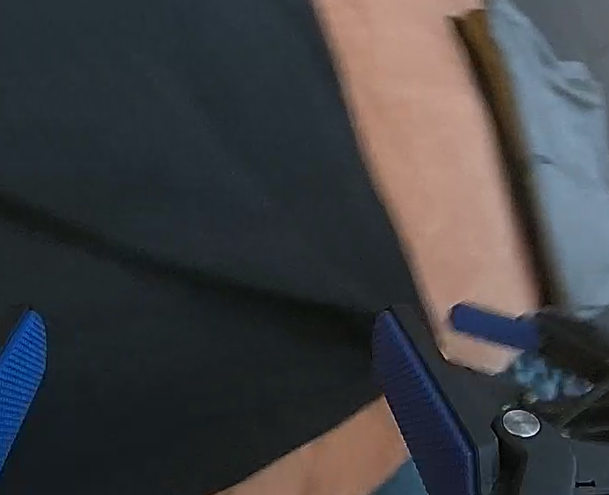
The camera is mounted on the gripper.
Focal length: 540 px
The grey cloth near (562, 154) is at a depth of 54.7 centimeters.
The black garment near (96, 103) is at a depth of 22.5 centimeters.
The point at (96, 426) is at a depth of 19.5 centimeters.
The point at (548, 168) is at a depth of 51.4 centimeters.
The point at (125, 245) is at a depth of 21.9 centimeters.
The point at (487, 267) is at a depth of 44.7 centimeters.
As far as I can tell, the point at (32, 254) is 19.2 centimeters from the camera.
In this image, the depth of the point at (529, 290) is roughly 50.0 centimeters.
